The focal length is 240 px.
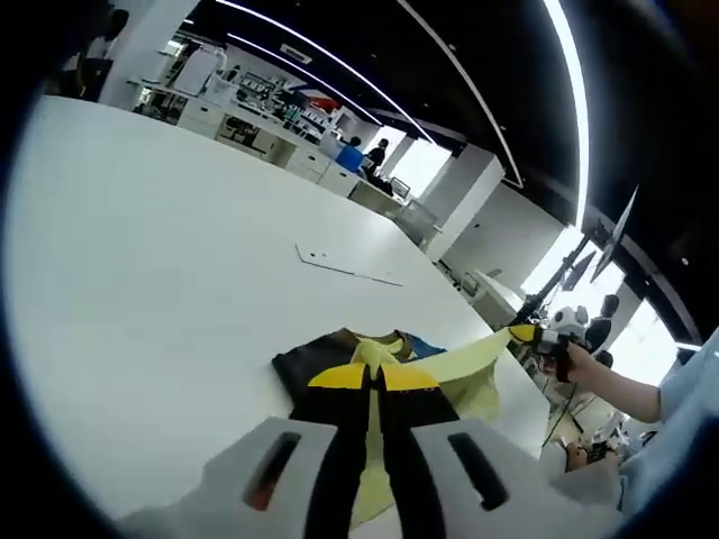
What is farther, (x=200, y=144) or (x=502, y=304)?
(x=502, y=304)

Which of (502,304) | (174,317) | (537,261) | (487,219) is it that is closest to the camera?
(174,317)

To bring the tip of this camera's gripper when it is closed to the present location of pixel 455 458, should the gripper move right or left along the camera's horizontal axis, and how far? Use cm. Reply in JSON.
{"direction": "right", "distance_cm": 2.5}

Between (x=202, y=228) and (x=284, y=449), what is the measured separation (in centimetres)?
35.1

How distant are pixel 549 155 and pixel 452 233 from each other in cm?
244.2

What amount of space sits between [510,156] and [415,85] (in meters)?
2.173

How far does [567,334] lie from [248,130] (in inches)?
193.54

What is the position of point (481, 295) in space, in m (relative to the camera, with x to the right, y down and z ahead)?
(1.228, 0.354, 2.408)

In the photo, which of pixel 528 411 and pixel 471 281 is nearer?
pixel 528 411

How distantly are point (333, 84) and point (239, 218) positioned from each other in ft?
22.198

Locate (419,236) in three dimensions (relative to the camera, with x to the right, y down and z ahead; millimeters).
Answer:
(608, -341, 2883)

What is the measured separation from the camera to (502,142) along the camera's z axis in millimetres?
3079

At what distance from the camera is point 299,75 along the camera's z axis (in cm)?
476.9

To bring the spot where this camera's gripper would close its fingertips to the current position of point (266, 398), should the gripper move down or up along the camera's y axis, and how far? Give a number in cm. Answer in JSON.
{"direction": "down", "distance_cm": 7.1}

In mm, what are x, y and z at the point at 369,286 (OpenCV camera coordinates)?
(-3, 48, 489)

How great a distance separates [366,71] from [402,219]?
3.517 meters

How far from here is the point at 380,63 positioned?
3.140m

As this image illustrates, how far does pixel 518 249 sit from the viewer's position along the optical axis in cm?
423.9

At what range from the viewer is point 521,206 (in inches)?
170.22

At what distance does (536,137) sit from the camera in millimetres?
2488

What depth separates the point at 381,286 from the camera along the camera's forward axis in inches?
20.70

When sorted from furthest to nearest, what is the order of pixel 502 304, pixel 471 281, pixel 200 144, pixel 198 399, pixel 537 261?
pixel 537 261, pixel 471 281, pixel 502 304, pixel 200 144, pixel 198 399

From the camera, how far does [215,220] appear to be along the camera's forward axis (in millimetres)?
327

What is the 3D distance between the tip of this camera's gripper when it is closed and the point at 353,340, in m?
0.189

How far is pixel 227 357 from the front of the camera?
181mm

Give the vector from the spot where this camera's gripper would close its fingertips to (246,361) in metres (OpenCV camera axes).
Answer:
(-0.117, 0.043, 0.068)

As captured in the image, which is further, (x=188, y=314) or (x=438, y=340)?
(x=438, y=340)
